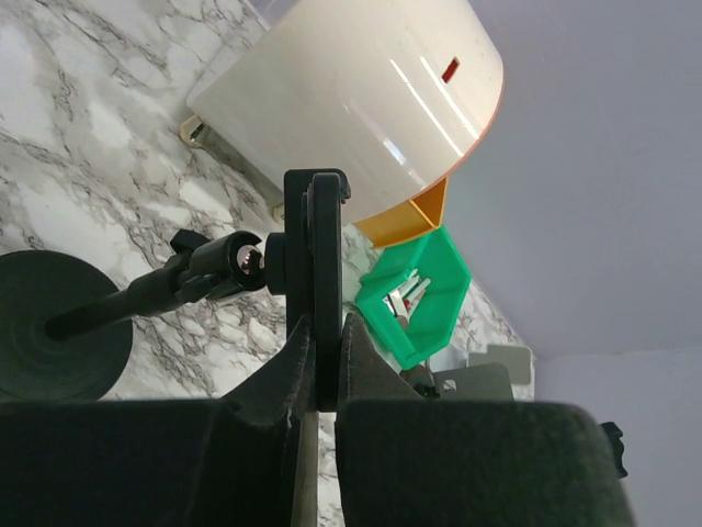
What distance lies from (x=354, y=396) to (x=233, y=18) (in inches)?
21.29

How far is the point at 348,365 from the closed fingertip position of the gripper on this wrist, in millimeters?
53

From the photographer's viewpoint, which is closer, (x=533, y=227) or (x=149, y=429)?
(x=149, y=429)

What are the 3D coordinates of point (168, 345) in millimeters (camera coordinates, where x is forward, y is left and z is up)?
(361, 157, -64)

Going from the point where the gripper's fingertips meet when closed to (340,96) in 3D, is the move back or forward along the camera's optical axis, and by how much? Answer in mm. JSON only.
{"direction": "forward", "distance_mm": 154}

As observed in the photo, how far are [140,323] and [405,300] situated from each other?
36.9 centimetres

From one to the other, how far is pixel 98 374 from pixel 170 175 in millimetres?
188

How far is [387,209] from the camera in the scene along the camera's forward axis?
373 mm

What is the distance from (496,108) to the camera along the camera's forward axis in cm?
35.6

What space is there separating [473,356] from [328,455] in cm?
66.3

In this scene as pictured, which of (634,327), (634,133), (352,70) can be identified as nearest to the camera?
(352,70)

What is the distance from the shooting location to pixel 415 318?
2.051 ft

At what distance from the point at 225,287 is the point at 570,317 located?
853 millimetres

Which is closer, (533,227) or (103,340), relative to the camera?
(103,340)

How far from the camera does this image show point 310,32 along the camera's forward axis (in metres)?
0.275

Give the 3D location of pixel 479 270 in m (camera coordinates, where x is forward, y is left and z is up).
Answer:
(0.829, -0.241, -0.003)

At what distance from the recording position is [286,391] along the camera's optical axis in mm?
81

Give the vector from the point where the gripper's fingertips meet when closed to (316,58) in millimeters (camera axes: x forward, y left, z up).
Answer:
(137, 19, 159)

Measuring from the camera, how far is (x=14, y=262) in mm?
271

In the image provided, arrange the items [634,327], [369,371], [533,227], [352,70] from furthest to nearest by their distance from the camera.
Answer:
[634,327] → [533,227] → [352,70] → [369,371]

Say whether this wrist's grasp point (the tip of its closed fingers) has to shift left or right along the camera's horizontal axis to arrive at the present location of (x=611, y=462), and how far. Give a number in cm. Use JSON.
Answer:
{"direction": "right", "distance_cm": 2.6}

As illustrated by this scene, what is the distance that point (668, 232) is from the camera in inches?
25.13

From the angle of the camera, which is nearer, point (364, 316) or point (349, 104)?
point (349, 104)

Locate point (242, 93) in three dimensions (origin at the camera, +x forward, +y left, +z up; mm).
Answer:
(314, 82, 129)

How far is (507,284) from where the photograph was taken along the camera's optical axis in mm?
841

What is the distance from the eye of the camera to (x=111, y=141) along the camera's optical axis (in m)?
0.359

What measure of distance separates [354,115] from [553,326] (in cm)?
77.6
